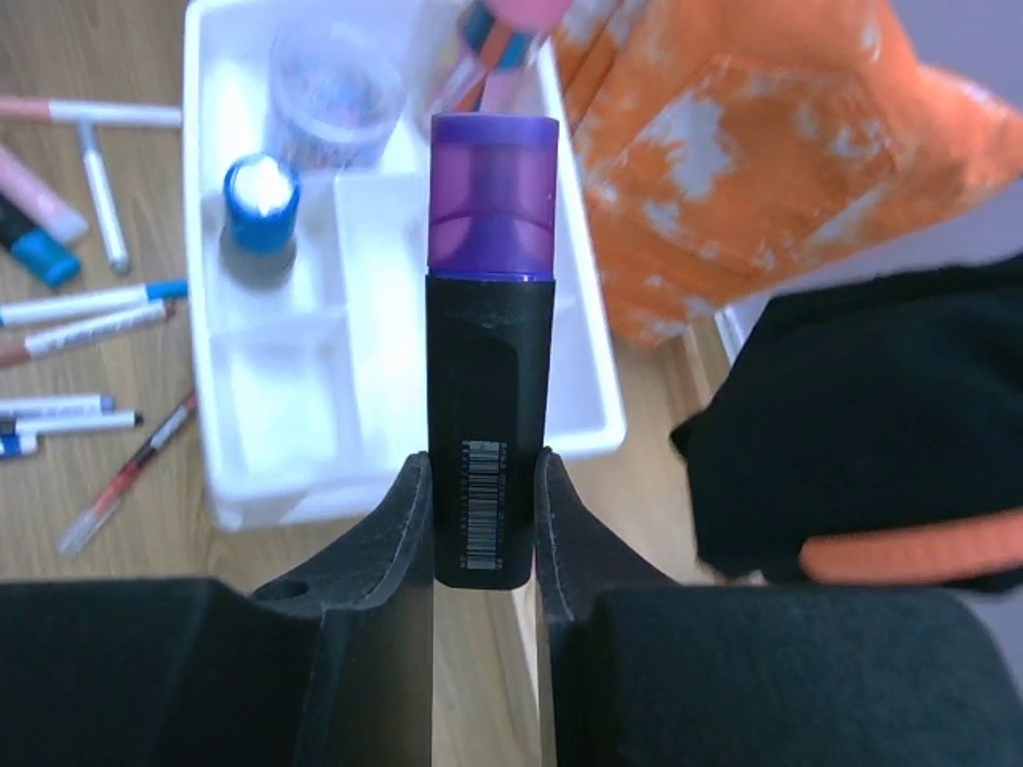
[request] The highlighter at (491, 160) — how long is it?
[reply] approx. 0.101 metres
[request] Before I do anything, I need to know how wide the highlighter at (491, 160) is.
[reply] approx. 0.026 metres
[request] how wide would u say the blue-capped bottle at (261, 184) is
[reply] approx. 0.026 metres
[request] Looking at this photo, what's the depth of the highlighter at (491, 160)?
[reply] approx. 0.122 metres
